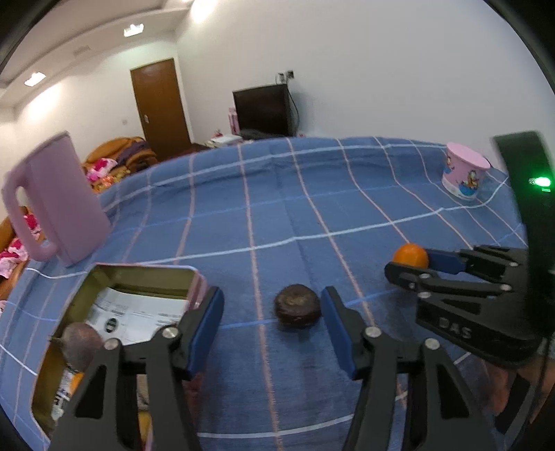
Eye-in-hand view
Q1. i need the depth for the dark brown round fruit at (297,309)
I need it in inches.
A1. about 5.7 in

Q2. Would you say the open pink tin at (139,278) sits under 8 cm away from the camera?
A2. no

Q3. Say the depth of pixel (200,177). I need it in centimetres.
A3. about 33.3 cm

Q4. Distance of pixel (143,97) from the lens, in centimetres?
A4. about 271.8 cm

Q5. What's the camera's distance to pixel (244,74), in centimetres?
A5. about 166.0 cm

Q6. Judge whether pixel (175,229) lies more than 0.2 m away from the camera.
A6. yes

